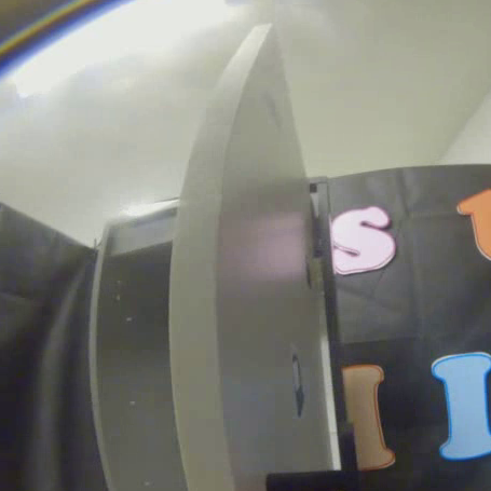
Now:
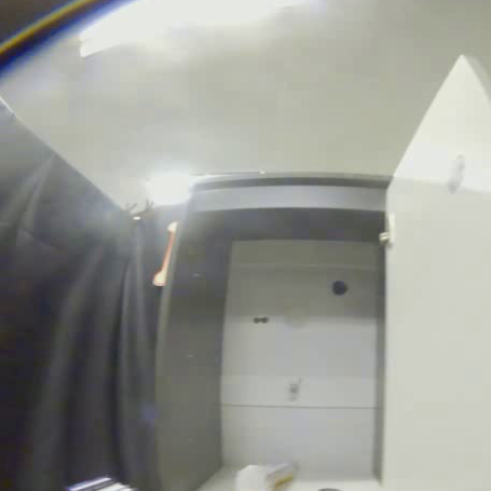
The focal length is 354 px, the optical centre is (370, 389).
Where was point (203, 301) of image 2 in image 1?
[145, 344]
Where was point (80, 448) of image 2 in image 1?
[79, 489]
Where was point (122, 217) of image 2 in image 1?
[90, 257]
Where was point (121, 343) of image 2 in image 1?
hidden
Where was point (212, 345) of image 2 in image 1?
[165, 383]
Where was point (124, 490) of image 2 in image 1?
out of view
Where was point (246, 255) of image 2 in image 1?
hidden
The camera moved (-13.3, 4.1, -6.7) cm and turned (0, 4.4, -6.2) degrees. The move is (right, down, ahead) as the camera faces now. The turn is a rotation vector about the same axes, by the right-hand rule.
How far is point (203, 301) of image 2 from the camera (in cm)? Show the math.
Match in image 1: (145, 344)
Lens distortion: too large to triangulate
Depth: about 58.4 cm
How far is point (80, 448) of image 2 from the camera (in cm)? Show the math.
Match in image 1: (79, 489)
Lens distortion: too large to triangulate
Depth: about 80.5 cm
